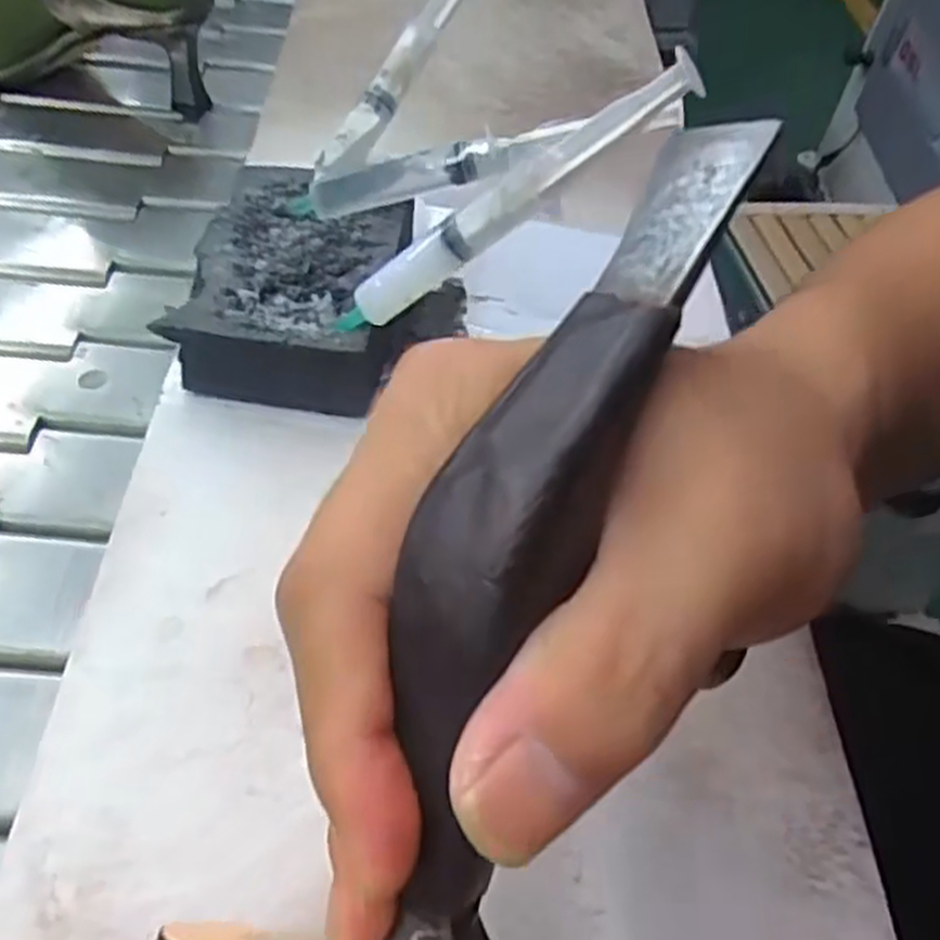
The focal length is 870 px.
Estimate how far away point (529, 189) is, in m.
0.288
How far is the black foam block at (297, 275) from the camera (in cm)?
37.2
